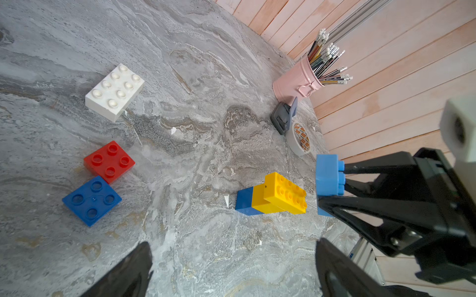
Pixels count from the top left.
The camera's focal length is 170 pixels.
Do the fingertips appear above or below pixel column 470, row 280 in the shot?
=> Above.
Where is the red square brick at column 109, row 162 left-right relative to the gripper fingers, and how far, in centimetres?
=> 12.7 left
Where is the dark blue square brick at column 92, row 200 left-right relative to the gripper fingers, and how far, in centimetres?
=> 12.9 left
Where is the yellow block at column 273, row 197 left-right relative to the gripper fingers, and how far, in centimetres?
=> 4.8 right
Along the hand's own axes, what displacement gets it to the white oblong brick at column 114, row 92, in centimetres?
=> 13.7 left, 5.9 up and 13.9 forward
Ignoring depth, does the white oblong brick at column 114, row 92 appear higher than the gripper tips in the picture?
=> Yes.
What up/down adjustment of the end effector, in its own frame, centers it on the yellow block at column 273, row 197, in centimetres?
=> 5.0 down
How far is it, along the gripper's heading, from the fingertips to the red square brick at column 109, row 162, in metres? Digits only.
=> 0.086
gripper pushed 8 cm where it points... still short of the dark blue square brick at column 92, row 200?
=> No.
